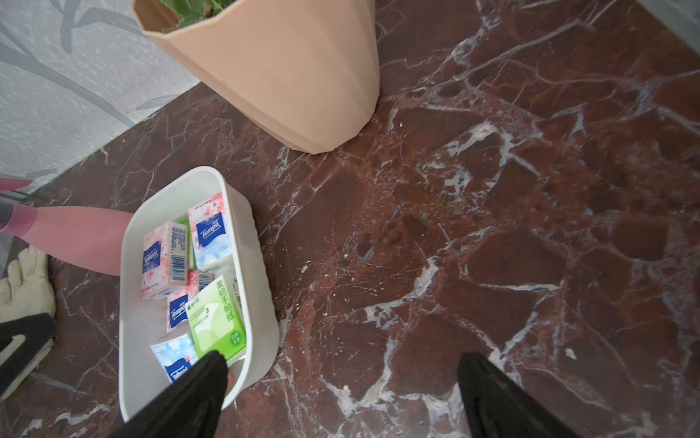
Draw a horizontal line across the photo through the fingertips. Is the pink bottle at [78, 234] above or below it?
Above.
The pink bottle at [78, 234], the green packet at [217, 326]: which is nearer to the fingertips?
The green packet.
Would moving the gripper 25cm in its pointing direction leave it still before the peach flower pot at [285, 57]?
No.
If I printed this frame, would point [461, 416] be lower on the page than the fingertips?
Yes.
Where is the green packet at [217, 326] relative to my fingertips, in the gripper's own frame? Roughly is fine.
Left by 12cm, down by 10cm, forward by 10cm.
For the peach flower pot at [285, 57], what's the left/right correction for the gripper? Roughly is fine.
Left by 4cm.
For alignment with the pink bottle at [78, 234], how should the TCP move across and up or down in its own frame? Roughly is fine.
Left by 32cm, down by 6cm.
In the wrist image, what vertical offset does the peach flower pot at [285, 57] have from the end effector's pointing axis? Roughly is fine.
Up by 11cm.
